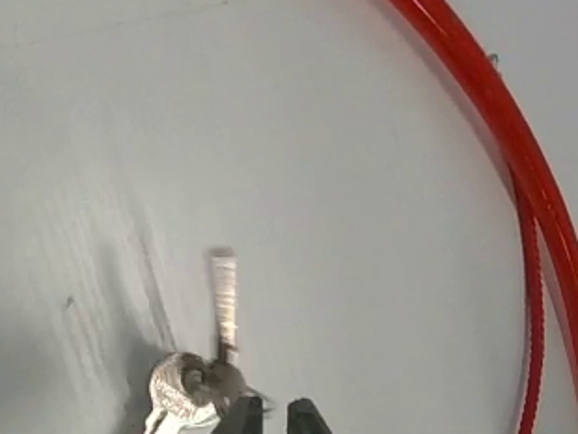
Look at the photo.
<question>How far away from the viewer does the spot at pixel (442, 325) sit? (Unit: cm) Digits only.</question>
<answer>26.1</answer>
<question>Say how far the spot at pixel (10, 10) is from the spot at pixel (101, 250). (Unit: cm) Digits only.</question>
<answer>5.4</answer>
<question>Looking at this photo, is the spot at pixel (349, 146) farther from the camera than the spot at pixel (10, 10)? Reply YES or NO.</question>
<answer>YES</answer>
